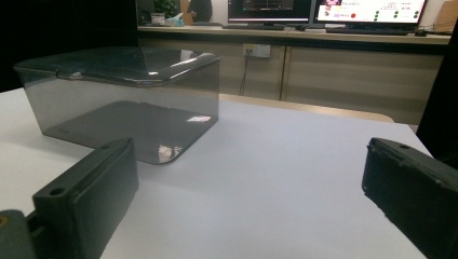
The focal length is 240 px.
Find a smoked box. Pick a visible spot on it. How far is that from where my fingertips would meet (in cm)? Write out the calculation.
Where the fingertips would meet: pixel (247, 142), depth ≈ 11.2 cm
Smoked box: pixel (124, 97), depth ≈ 24.4 cm
Forward = object depth - fingertip depth = 24.4 - 11.2 = 13.2 cm
Right of the fingertips ≈ -11.7 cm
Down from the fingertips ≈ -3.9 cm
Distance = sqrt(forward^2 + right^2 + down^2) = sqrt(13.2^2 + (-11.7)^2 + (-3.9)^2) = 18.1 cm
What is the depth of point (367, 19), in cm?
146.6
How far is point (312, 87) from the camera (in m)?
1.48
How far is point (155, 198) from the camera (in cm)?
22.5
